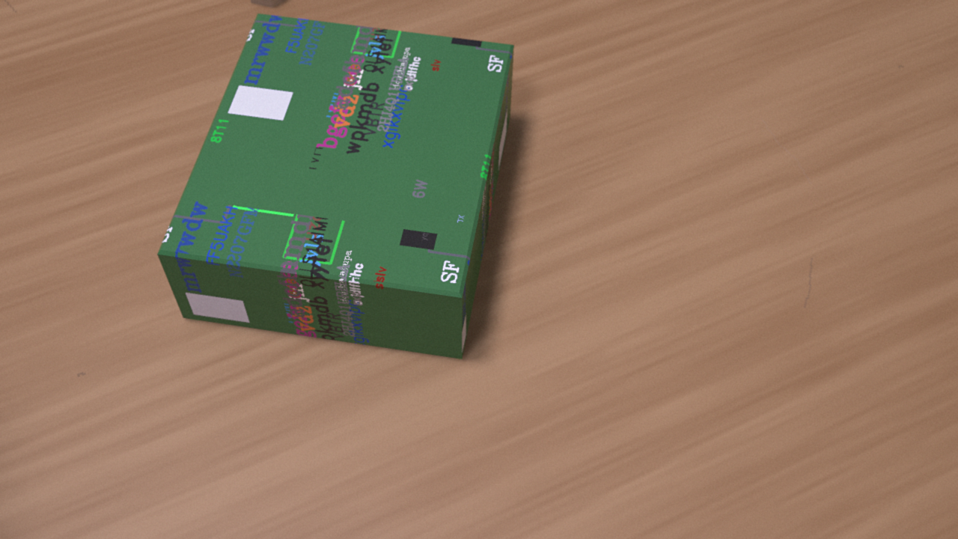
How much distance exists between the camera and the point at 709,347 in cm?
26.3

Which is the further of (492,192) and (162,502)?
(492,192)

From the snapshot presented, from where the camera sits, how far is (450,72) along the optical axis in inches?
10.88

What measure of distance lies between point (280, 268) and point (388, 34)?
0.080m

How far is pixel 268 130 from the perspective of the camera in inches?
10.39

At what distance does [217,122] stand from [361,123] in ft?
0.119

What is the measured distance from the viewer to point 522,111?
30.9cm

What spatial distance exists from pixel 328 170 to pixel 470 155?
0.114 ft

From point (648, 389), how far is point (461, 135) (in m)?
0.078

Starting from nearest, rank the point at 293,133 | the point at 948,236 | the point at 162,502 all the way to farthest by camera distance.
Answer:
the point at 162,502, the point at 293,133, the point at 948,236

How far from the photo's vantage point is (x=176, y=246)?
24.3cm

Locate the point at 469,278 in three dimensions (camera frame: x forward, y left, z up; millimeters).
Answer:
(249, 2, -2)

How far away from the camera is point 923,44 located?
1.072ft

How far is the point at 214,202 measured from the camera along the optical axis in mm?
251

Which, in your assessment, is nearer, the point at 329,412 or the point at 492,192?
the point at 329,412

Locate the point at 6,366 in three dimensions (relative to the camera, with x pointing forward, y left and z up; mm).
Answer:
(258, 116, -24)

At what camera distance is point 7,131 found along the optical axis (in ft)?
0.989

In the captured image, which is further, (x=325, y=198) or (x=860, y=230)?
(x=860, y=230)

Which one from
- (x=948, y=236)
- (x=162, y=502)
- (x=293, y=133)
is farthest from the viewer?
(x=948, y=236)

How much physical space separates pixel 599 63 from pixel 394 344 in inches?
4.60

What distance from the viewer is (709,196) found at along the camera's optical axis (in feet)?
0.955

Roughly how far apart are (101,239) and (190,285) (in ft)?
0.144

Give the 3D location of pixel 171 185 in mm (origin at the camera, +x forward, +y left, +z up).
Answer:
(291, 85, 23)
